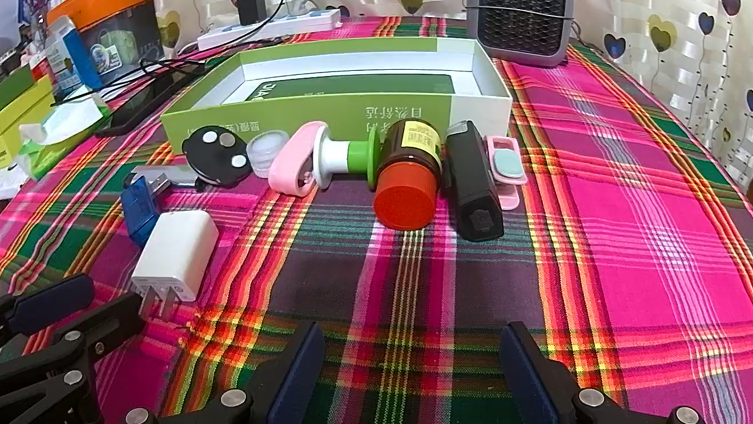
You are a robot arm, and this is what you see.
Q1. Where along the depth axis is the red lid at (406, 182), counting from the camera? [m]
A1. 0.145 meters

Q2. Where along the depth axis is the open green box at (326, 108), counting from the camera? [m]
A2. 0.195 meters

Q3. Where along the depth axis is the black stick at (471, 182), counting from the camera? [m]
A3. 0.149 meters

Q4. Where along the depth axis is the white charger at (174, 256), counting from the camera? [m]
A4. 0.128 meters

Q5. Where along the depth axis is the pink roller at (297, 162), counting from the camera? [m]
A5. 0.169 meters

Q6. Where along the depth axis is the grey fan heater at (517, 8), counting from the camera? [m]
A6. 0.299 meters

